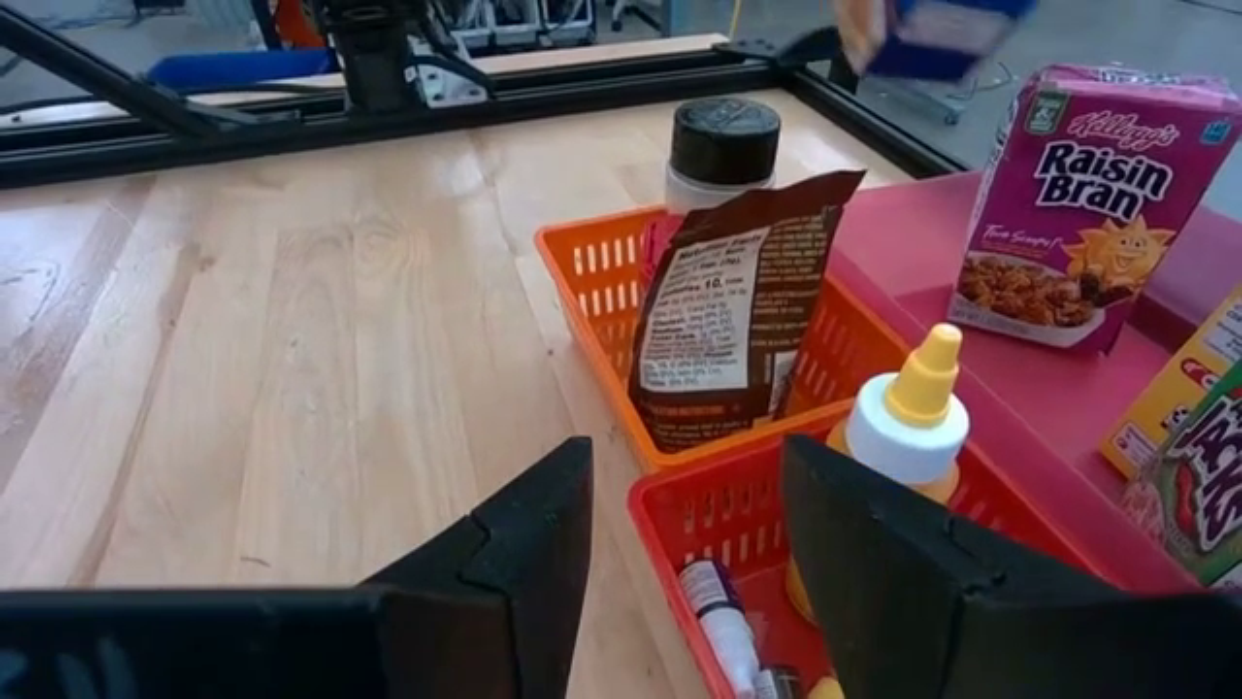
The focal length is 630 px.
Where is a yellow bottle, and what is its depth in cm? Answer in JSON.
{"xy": [907, 422], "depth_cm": 15.2}
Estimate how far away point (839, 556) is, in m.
0.083
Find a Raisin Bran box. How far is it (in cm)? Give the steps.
Position in the image: (1058, 204)
Opposite edges: (1058, 349), (1135, 70)
Apparent span = √((1135 - 1058)² + (349 - 70)²) = 289 px
Physical span ≈ 12.5 cm
Depth = focal length · physical span / apparent span = 630 · 12.5 / 289 = 27.2 cm
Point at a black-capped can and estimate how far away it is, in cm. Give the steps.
Position in the image: (722, 142)
Opposite edges: (670, 154), (775, 154)
Apparent span = 775 - 670 = 105 px
Physical span ≈ 4.2 cm
Depth = focal length · physical span / apparent span = 630 · 4.2 / 105 = 25.2 cm
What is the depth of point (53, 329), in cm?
33.7
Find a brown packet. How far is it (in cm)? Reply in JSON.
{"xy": [734, 307], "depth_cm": 21.7}
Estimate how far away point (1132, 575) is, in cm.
16.3
